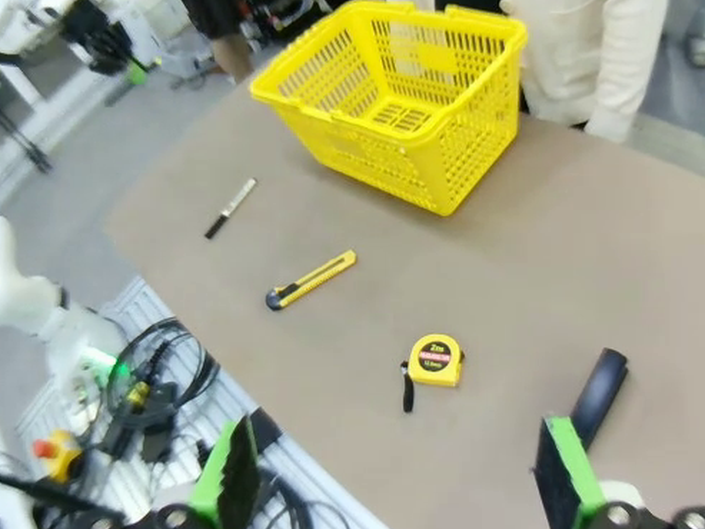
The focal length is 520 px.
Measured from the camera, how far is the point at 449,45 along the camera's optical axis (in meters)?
0.721

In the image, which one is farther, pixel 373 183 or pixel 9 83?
pixel 9 83

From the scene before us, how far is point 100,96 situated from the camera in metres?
3.933

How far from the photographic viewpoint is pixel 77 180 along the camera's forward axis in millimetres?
3221

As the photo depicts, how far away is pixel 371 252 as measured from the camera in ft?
2.403

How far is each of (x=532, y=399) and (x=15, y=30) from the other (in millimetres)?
4298

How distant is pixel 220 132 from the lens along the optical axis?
3.549ft

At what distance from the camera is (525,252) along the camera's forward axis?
0.636 metres

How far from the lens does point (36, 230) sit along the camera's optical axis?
10.139 feet

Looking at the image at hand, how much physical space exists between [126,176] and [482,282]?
2.851 meters

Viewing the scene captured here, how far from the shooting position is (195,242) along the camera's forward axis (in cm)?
89.6

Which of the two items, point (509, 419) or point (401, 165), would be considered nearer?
point (509, 419)

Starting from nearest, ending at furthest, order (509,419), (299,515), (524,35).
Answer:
(509,419), (524,35), (299,515)

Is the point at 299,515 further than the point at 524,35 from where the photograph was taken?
Yes

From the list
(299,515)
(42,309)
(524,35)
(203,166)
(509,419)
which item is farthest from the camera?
(203,166)

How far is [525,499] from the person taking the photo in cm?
47.1

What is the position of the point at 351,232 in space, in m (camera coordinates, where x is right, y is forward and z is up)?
(-0.002, 0.768, 0.048)

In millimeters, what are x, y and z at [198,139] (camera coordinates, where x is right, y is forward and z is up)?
(-347, 1103, 278)

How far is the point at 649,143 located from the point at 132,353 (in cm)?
187.8

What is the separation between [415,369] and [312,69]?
1.693 ft

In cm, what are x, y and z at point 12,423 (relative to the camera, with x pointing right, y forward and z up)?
(-171.7, 212.2, -78.3)

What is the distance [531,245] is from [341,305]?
0.264 metres

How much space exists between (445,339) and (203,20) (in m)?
2.401
